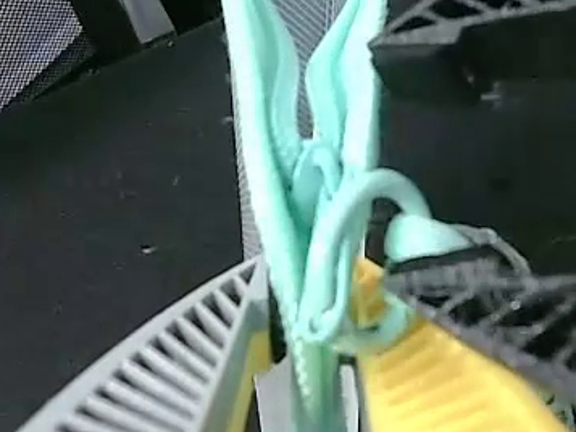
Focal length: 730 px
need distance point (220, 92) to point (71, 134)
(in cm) I get 9.7 cm.
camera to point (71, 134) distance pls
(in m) It's 0.460 m away.
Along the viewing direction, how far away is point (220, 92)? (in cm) It's about 44.7 cm away.
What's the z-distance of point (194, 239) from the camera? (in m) Approximately 0.377 m.
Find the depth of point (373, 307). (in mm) The depth is 114 mm.
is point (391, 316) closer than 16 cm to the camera Yes.
